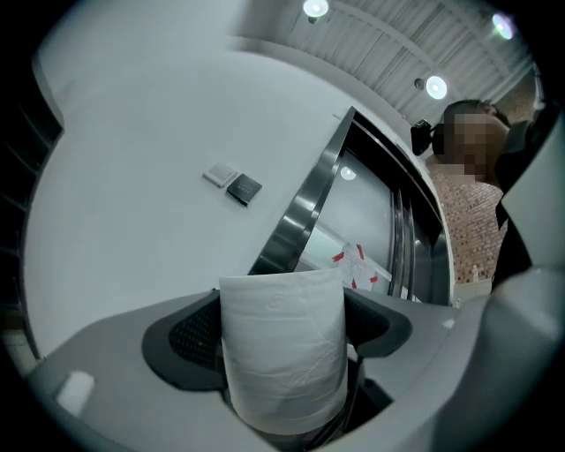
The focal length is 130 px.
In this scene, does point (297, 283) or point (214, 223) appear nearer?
point (297, 283)

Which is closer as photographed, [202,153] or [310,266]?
[202,153]

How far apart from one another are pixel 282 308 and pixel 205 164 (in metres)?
0.51

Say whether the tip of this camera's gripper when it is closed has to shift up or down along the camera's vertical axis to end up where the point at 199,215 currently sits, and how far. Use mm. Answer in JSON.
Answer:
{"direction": "up", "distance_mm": 81}

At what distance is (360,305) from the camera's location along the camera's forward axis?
0.07m

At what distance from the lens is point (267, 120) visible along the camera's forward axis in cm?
59.7

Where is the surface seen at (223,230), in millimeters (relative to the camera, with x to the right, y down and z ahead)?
(-169, 16, 365)

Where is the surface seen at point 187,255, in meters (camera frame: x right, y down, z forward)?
(-0.256, 0.082, 0.311)

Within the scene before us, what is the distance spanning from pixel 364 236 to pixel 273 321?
0.89 metres

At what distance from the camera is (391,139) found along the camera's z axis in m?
1.31

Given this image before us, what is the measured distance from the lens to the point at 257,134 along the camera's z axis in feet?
1.75

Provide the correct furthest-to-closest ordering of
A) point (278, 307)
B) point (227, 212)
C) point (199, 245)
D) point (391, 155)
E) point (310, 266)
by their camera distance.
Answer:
1. point (391, 155)
2. point (310, 266)
3. point (227, 212)
4. point (199, 245)
5. point (278, 307)

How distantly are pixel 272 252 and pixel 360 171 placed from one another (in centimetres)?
115.5

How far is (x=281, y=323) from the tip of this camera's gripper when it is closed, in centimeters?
3.7

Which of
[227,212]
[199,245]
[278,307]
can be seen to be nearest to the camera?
[278,307]

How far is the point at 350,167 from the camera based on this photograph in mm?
1015

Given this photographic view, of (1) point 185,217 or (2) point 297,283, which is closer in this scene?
(2) point 297,283

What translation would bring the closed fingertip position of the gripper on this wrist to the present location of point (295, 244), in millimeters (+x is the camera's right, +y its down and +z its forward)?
(27, -1, 258)

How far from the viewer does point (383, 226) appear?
89.6 centimetres

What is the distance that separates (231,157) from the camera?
45.0 centimetres

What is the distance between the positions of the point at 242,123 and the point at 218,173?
342mm

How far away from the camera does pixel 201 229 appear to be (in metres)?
0.34

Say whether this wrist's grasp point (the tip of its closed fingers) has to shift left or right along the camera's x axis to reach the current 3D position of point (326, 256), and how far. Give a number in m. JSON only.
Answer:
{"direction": "right", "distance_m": 0.213}

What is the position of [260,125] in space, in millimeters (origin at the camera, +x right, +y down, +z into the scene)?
(-107, -492, 565)

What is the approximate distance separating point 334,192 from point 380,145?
856 millimetres

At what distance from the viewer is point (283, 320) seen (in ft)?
0.25

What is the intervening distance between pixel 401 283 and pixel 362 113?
2094 mm
